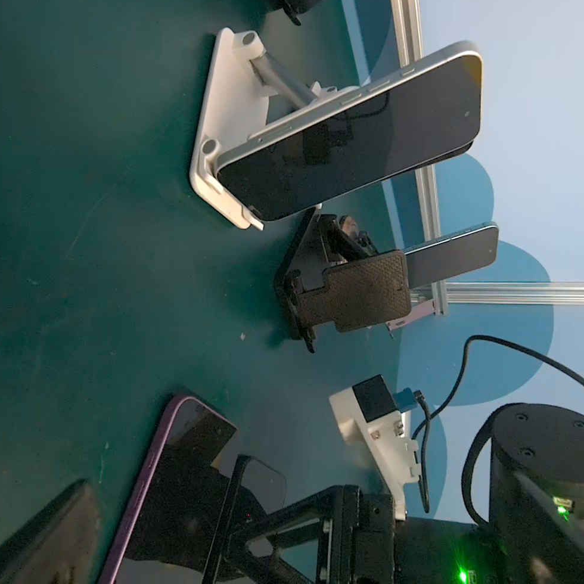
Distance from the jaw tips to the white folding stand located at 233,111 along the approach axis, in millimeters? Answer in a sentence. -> Along the gripper's pointing direction, the white folding stand located at 233,111 lies ahead of the fingertips by 205 mm.
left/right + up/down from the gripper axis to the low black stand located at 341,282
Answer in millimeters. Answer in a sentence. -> The sideways and vertical offset from the gripper's axis to the low black stand located at 341,282 is 37 mm to the right and 65 mm down.
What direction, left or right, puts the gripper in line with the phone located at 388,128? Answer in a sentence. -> The side of the gripper that the phone located at 388,128 is on is the right.
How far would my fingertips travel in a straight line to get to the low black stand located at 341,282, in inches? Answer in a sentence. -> From the fingertips, the distance to the low black stand located at 341,282 comes to 8.9 in.
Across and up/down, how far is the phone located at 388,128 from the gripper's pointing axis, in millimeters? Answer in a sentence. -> The in-plane displacement from the gripper axis to the phone located at 388,128 amounts to 52 mm to the right and 52 mm up.
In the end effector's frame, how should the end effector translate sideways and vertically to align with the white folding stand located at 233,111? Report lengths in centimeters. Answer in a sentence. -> The sideways and vertical offset from the gripper's axis to the white folding stand located at 233,111 is 3.7 cm to the left and 5.5 cm up.
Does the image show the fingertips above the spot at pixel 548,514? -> Yes.
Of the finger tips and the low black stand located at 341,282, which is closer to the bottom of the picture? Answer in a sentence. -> The finger tips are nearer the bottom of the picture than the low black stand located at 341,282.
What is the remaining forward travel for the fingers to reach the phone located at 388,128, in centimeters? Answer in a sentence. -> The forward distance from the fingertips along the gripper's axis to the phone located at 388,128 is 16.0 cm.
